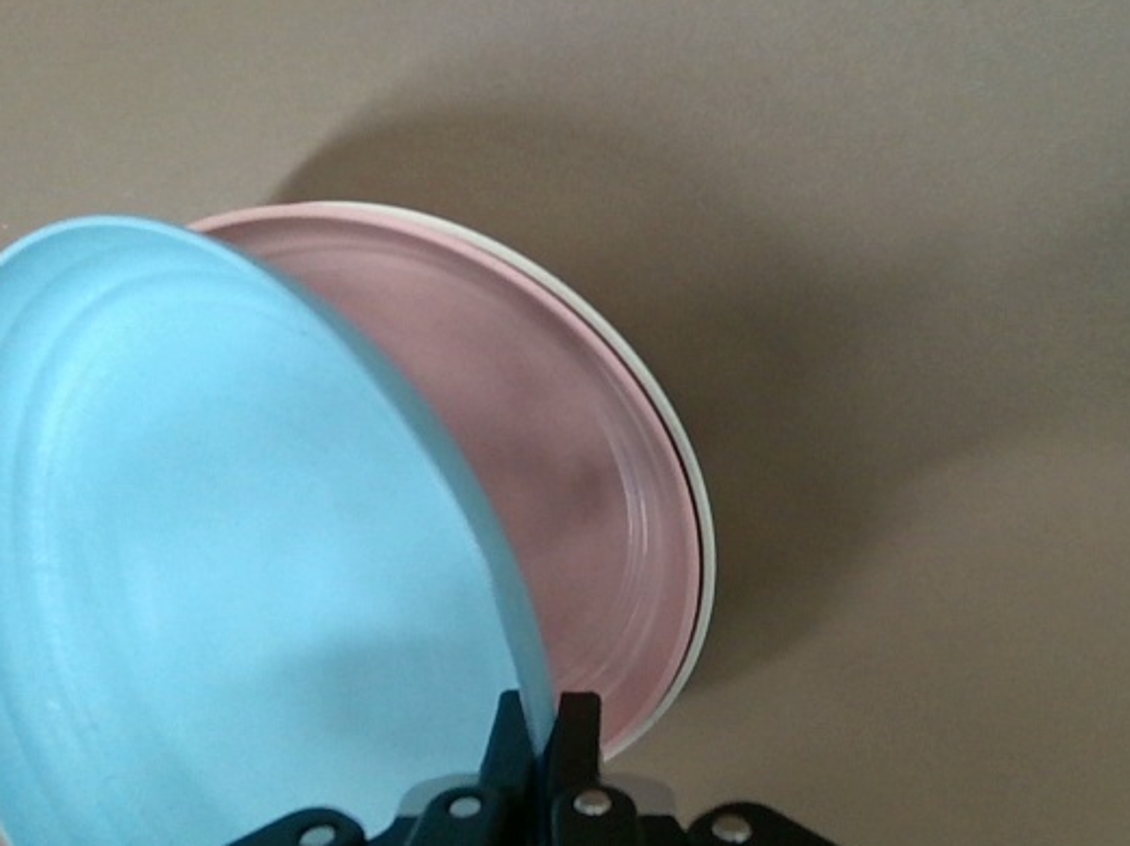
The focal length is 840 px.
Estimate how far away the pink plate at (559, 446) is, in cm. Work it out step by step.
Actual size ≈ 15.1 cm
Edge pixels: (346, 202), (698, 652)
Size in pixels = √((698 - 346)² + (652 - 202)²) = 571 px
Depth = focal length × actual size / size in pixels = 840 × 15.1 / 571 = 22.2 cm
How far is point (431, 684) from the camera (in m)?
0.182
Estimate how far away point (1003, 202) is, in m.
0.201
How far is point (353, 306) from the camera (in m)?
0.230
